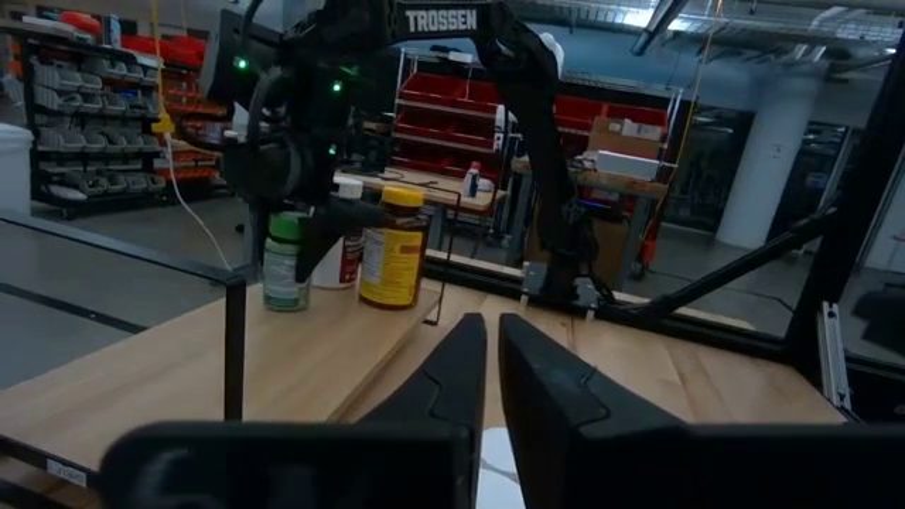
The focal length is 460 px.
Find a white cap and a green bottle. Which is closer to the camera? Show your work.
White cap: pixel (354, 185), depth ~ 54.2 cm
Green bottle: pixel (287, 294), depth ~ 48.0 cm
Depths: 48.0 < 54.2
Closer to the camera: green bottle
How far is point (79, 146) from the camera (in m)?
3.402
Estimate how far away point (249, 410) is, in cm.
32.0
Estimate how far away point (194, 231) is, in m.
3.491
